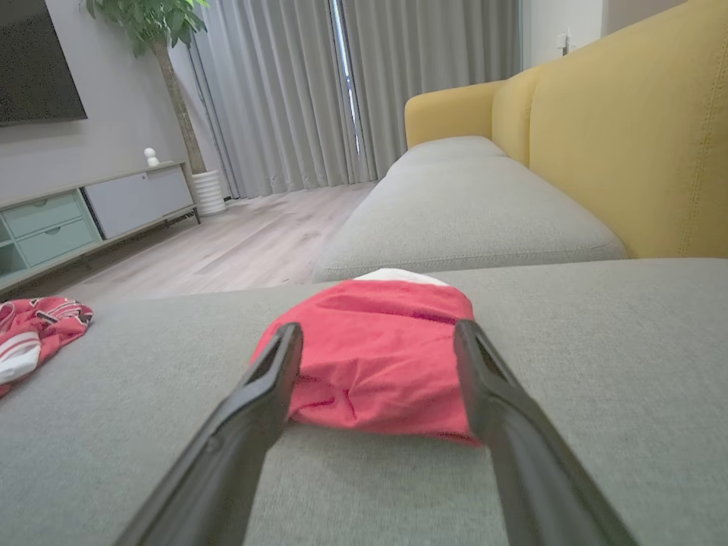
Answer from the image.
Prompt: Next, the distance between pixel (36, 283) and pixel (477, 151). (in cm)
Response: 258.1 centimetres

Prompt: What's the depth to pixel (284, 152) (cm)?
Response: 387.1 centimetres

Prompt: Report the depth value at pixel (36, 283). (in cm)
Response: 220.4 centimetres

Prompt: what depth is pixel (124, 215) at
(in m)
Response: 2.395 metres

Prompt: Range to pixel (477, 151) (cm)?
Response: 177.1 centimetres

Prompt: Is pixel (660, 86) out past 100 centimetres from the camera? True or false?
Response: false

